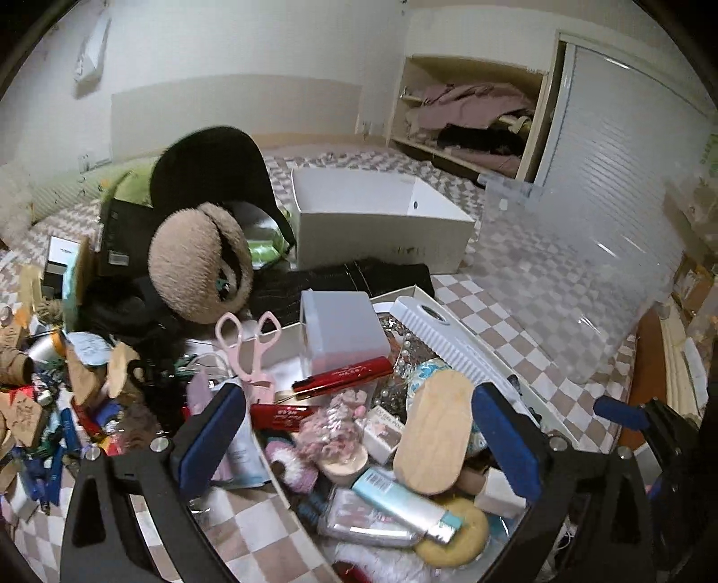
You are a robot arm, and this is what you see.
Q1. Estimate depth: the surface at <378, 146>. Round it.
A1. 1.33 m.

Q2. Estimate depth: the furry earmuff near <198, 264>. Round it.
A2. 0.27 m.

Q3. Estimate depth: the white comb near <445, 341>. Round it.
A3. 0.23 m.

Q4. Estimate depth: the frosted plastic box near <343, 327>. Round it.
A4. 0.24 m.

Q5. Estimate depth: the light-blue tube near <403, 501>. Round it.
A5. 0.15 m.

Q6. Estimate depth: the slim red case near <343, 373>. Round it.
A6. 0.21 m.

